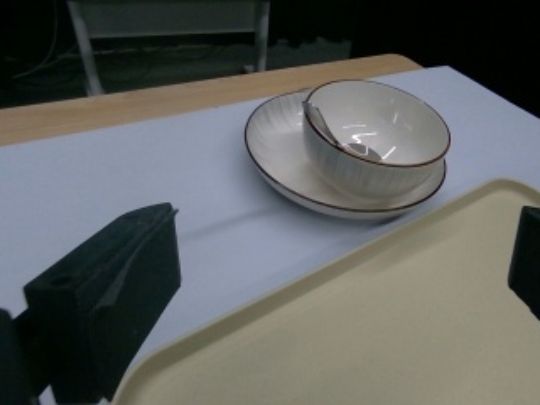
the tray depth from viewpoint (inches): 9.3
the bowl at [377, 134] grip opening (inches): 4.4
